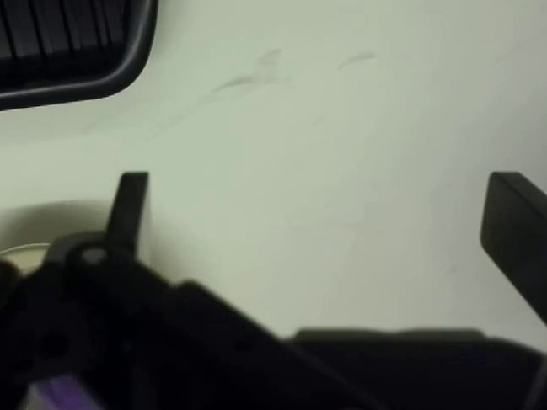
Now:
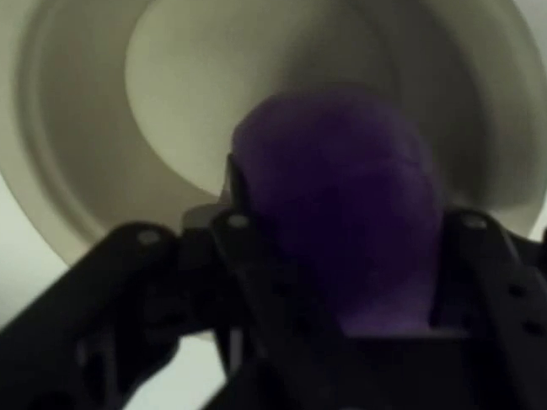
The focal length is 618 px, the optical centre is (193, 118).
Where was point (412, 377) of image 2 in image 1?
on the gripper
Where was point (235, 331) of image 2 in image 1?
on the gripper
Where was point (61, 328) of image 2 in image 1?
on the gripper
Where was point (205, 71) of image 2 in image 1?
hidden
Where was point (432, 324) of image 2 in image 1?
on the gripper
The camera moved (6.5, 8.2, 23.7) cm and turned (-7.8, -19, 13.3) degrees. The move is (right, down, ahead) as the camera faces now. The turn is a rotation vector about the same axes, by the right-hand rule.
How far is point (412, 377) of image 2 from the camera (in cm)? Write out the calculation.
Same point in image 1: it moves with the camera, so can't triangulate
Depth ≈ 8.8 cm
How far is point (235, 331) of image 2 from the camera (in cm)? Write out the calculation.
Same point in image 1: it moves with the camera, so can't triangulate
Depth ≈ 10.9 cm
